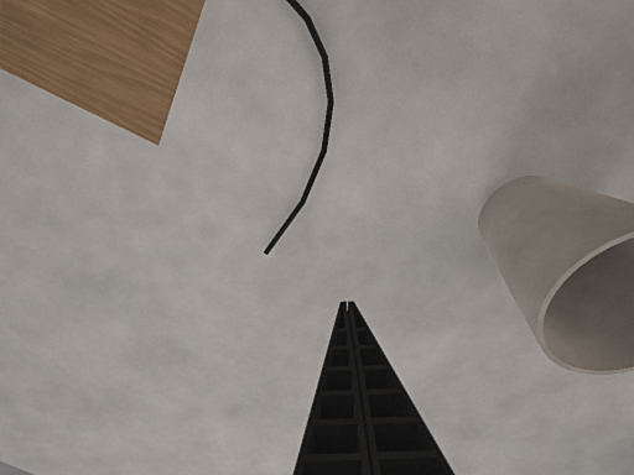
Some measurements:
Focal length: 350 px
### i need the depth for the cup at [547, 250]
17.1 cm

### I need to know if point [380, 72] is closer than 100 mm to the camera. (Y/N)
N

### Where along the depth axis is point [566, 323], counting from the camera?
21.0 cm

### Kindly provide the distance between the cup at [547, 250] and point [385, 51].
14.3 cm

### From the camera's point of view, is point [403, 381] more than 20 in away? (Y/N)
N

